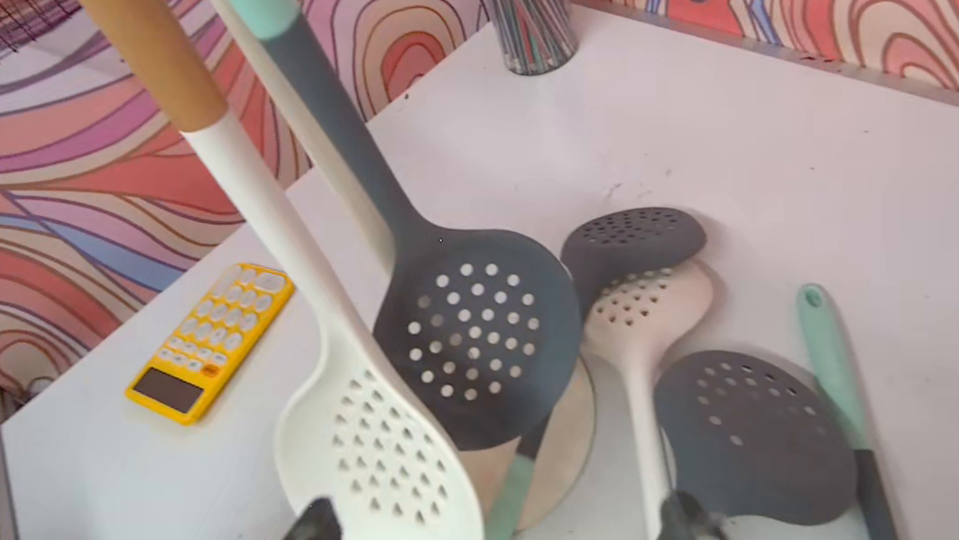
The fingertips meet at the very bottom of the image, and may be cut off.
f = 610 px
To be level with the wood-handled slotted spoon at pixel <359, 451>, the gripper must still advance 14 centimeters.
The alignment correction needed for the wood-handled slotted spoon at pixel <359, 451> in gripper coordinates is 7 centimeters to the left and 14 centimeters down.
